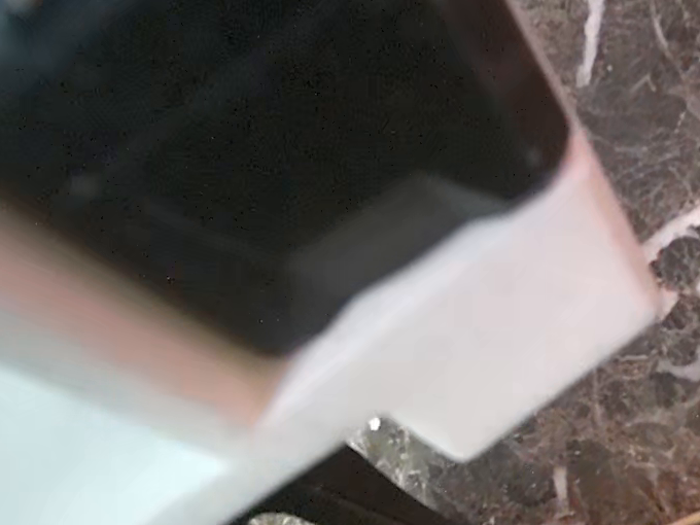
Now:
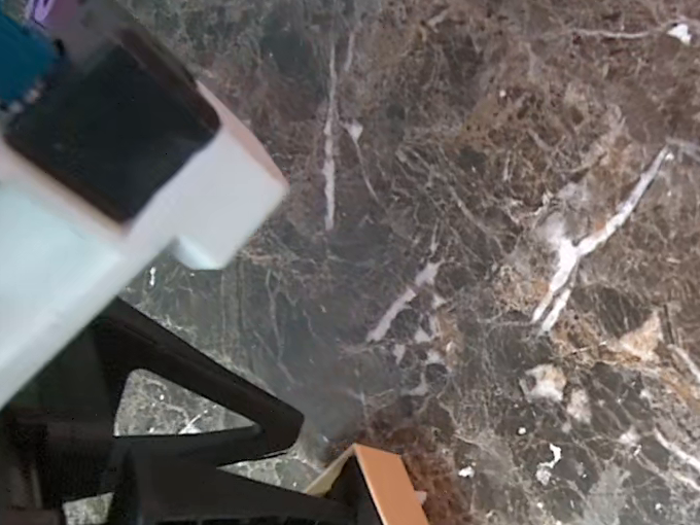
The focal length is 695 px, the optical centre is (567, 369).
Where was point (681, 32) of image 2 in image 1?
out of view
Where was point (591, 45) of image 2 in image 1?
out of view
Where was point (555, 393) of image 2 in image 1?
out of view
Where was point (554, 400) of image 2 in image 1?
out of view
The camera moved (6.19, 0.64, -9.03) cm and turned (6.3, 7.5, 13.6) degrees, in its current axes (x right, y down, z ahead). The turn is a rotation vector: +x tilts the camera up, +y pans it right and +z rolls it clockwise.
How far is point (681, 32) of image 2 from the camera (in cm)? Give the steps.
Match in image 1: out of view, so can't triangulate
Depth by eye ≈ 23.5 cm
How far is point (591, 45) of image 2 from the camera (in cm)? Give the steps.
Match in image 1: out of view, so can't triangulate
Depth by eye ≈ 24.9 cm
